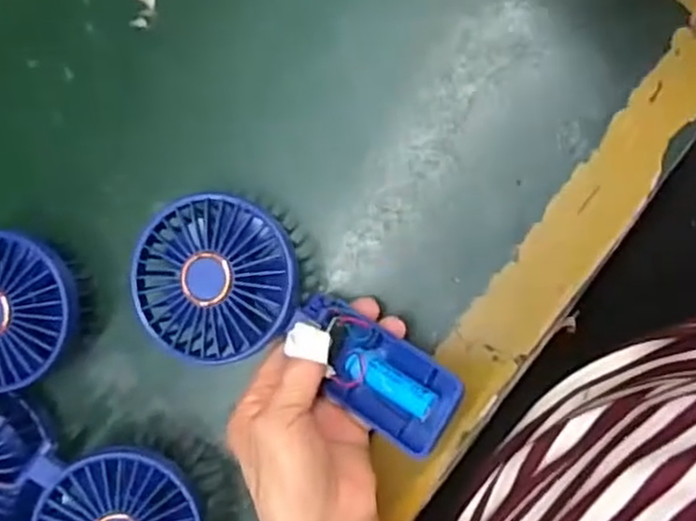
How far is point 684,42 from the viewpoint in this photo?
0.373m

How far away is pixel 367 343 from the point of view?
1.211 feet

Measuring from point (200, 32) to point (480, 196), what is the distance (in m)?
0.186

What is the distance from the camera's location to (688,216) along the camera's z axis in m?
0.495

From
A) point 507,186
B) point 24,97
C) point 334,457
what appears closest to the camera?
point 334,457

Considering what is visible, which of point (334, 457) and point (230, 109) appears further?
point (230, 109)

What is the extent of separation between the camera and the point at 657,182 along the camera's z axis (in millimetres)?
377

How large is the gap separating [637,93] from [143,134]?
0.273 m

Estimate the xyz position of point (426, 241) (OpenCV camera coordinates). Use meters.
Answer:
(0.043, -0.010, 0.398)

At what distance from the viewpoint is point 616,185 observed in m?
0.378

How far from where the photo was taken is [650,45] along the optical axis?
0.377 metres

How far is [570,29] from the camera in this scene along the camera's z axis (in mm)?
379

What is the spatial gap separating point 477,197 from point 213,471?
0.723 ft

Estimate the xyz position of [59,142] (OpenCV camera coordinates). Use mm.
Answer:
(-169, -69, 424)

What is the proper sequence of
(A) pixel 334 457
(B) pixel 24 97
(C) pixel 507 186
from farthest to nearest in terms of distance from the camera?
(B) pixel 24 97
(C) pixel 507 186
(A) pixel 334 457

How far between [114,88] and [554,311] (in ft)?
0.915

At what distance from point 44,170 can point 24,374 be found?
12.0cm

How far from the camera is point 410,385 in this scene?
0.351 metres

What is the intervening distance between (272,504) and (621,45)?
0.288 meters

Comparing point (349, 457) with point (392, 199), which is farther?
point (392, 199)

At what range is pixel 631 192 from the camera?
37.7 cm

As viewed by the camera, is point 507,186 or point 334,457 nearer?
point 334,457

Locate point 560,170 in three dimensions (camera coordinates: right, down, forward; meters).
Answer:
(0.112, -0.047, 0.383)
